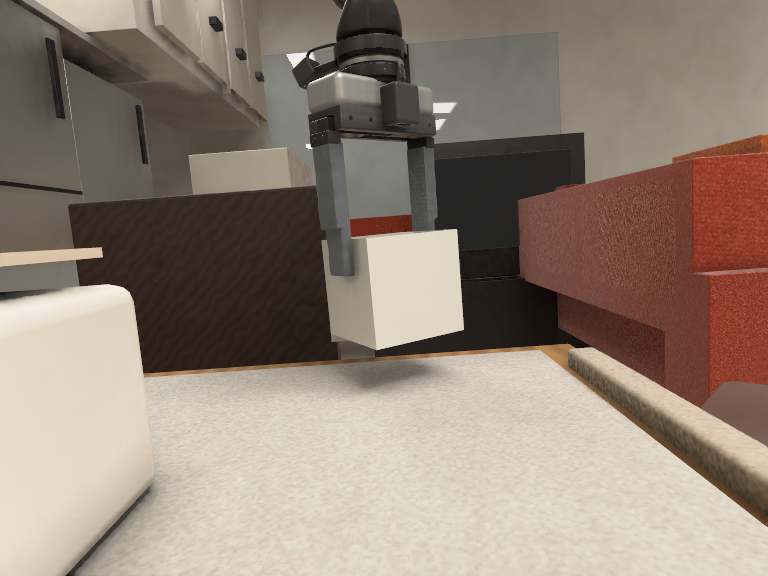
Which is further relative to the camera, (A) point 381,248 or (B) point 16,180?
(B) point 16,180

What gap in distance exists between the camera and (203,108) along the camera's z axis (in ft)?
12.159

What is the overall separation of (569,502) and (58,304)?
275 millimetres

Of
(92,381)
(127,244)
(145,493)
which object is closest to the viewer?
(92,381)

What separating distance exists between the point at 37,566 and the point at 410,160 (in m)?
0.446

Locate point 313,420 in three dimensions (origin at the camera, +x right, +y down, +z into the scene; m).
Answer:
(-0.058, 0.108, 0.403)

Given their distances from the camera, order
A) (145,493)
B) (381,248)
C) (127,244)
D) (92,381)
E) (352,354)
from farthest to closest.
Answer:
(352,354), (127,244), (381,248), (145,493), (92,381)

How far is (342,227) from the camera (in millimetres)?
443

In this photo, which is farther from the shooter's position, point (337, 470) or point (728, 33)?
point (728, 33)

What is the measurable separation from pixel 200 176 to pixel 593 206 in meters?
2.027

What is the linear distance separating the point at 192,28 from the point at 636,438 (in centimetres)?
318.8

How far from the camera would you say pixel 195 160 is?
107.10 inches

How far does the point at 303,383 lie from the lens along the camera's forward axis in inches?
19.96

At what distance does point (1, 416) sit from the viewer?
19.1 centimetres

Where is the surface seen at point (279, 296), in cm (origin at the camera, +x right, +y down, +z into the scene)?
(-16.5, 1.3, 77.7)

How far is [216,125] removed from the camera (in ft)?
14.000

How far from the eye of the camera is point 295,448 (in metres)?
0.352

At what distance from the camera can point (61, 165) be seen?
2094 mm

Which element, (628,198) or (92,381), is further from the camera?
(628,198)

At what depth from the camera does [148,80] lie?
2888 mm

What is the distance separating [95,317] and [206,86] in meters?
3.377

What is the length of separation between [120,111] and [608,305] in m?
2.579

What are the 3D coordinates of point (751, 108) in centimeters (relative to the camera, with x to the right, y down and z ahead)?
(337.0, -164.6, 451.4)
